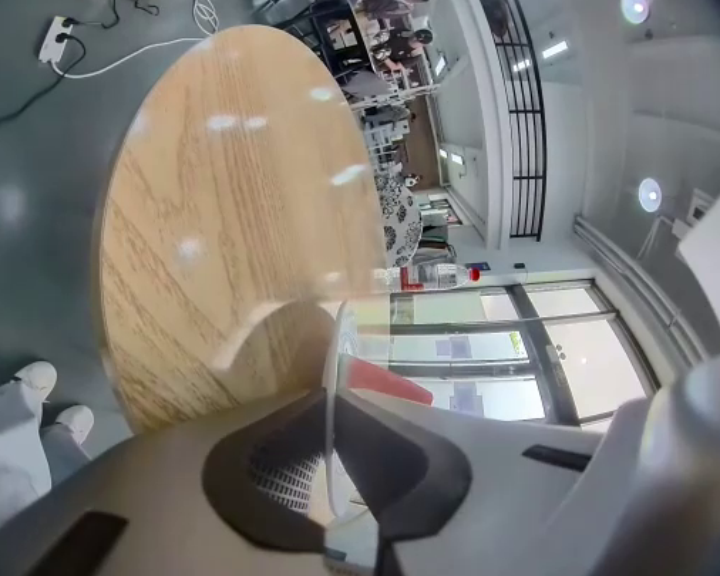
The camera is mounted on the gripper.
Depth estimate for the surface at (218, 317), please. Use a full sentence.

Relative to the camera, the surface at (218, 317) sits at a depth of 0.064m.

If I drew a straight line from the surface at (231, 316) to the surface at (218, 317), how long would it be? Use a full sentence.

The surface at (218, 317) lies at a distance from the surface at (231, 316) of about 0.006m.

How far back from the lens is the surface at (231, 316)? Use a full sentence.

The surface at (231, 316) appears at a camera distance of 0.070m.

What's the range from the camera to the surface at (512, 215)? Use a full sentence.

Looking through the camera, the surface at (512, 215) is about 3.686m away.

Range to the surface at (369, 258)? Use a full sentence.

The depth of the surface at (369, 258) is 0.332m.

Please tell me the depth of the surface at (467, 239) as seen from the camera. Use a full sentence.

The depth of the surface at (467, 239) is 4.195m.

